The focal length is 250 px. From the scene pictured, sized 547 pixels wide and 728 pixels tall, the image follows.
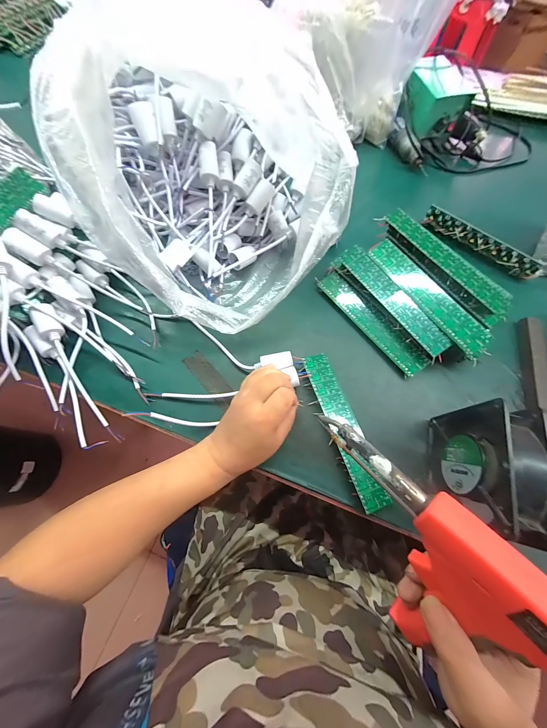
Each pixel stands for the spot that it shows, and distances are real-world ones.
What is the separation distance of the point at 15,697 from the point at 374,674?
268mm

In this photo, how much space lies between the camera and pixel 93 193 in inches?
10.10

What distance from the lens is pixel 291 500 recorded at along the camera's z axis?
45.0 cm

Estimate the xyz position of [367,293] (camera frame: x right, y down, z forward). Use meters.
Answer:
(0.145, -0.109, 0.391)

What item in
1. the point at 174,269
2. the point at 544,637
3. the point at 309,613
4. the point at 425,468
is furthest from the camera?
the point at 174,269

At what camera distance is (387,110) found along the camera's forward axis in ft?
1.761

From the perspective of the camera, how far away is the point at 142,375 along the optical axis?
36.3cm

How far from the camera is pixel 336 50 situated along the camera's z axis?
18.27 inches

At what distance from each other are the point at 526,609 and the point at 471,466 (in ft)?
0.438

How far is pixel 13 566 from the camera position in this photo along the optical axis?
0.711 feet

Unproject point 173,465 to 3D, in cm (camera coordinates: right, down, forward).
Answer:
(-10.9, 11.0, 27.6)

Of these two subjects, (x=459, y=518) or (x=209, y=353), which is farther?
(x=209, y=353)

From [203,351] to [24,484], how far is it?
0.996 m

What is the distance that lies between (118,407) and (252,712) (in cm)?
31.9

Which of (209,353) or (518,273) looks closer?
(209,353)

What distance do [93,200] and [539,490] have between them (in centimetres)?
49.2

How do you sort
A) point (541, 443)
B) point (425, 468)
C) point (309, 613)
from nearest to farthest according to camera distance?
point (541, 443) < point (309, 613) < point (425, 468)

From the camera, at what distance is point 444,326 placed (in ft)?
1.134

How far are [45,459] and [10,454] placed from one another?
13.8 centimetres

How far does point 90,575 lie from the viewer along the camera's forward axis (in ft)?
0.779

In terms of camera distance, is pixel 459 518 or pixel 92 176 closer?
pixel 459 518

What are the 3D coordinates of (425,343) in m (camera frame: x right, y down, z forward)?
(0.209, -0.028, 0.350)
